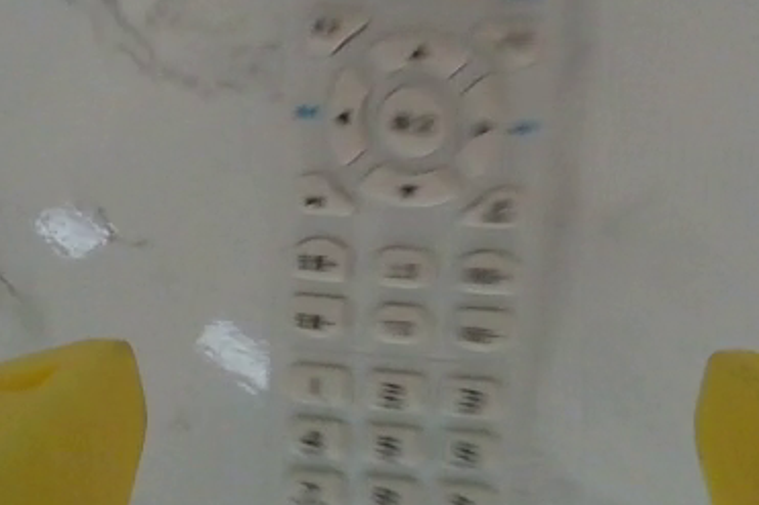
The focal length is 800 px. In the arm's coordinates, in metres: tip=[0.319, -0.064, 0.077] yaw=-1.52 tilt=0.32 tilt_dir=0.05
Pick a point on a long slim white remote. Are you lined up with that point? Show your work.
Long slim white remote: pixel (414, 182)
Where the gripper would land: (424, 227)
Error right in the picture ≈ -0.002 m
Error up in the picture ≈ 0.009 m
Picture right, in the arm's axes = (cos(yaw), sin(yaw)) = (cos(-1.52), sin(-1.52)) = (0.051, -0.999)
Picture up, in the arm's axes = (-sin(yaw), cos(yaw)) = (0.999, 0.051)
Move = error right · picture right + error up · picture up = -0.002 · (0.051, -0.999) + 0.009 · (0.999, 0.051) = (0.009, 0.002) m
New position = tip + move = (0.319, -0.064) + (0.009, 0.002) = (0.328, -0.062) m
Distance to move = √(0.009² + 0.002²) = 0.009 m
Lined up (within 0.02 m)? 0.009 < 0.02, so yes
